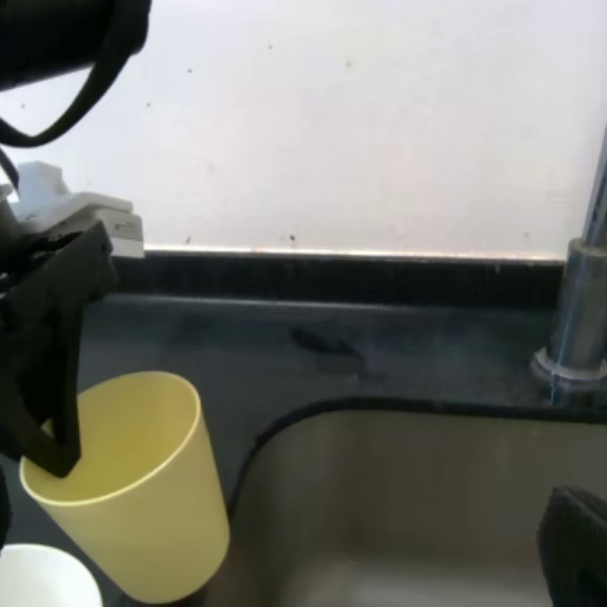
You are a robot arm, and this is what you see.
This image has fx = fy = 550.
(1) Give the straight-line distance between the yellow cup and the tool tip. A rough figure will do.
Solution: I'd put it at 135 mm.
